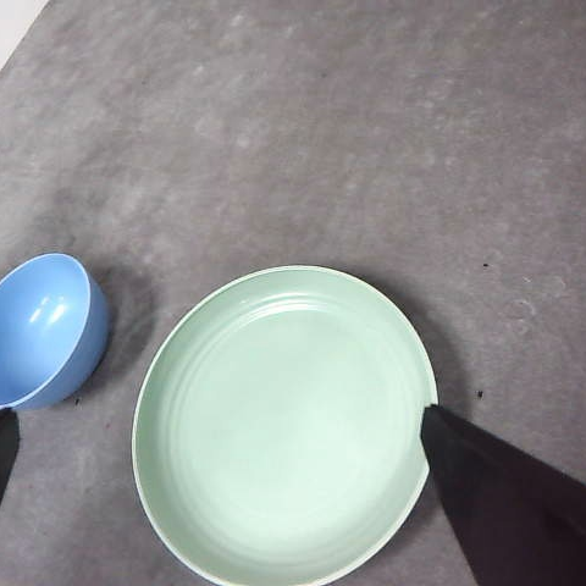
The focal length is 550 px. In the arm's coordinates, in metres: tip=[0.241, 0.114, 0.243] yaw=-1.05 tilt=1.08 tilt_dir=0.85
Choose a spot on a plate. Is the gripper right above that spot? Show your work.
Plate: pixel (283, 421)
Going straight down, the gripper lands at: (443, 572)
Gap right in the image ≈ -0.076 m
Gap up in the image ≈ 0.089 m
Image right, in the arm's axes = (cos(yaw), sin(yaw)) = (cos(-1.05), sin(-1.05)) = (0.498, -0.867)
Image up, in the arm's axes = (-sin(yaw), cos(yaw)) = (0.867, 0.498)
Move = gap right × image right + gap up × image up = -0.076 × (0.498, -0.867) + 0.089 × (0.867, 0.498) = (0.039, 0.110) m
New position = tip + move = (0.241, 0.114) + (0.039, 0.110) = (0.280, 0.224) m
Distance to move = √(0.039² + 0.110²) = 0.117 m
Lined up (within 0.02 m)? 0.117 ≥ 0.02, so no
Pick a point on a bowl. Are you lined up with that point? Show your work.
Bowl: pixel (33, 333)
Going straight down, the gripper lands at: (443, 572)
Gap right in the image ≈ -0.308 m
Gap up in the image ≈ 0.213 m
Image right, in the arm's axes = (cos(yaw), sin(yaw)) = (cos(-1.05), sin(-1.05)) = (0.498, -0.867)
Image up, in the arm's axes = (-sin(yaw), cos(yaw)) = (0.867, 0.498)
Move = gap right × image right + gap up × image up = -0.308 × (0.498, -0.867) + 0.213 × (0.867, 0.498) = (0.031, 0.373) m
New position = tip + move = (0.241, 0.114) + (0.031, 0.373) = (0.272, 0.487) m
Distance to move = √(0.031² + 0.373²) = 0.374 m
Lined up (within 0.02 m)? 0.374 ≥ 0.02, so no
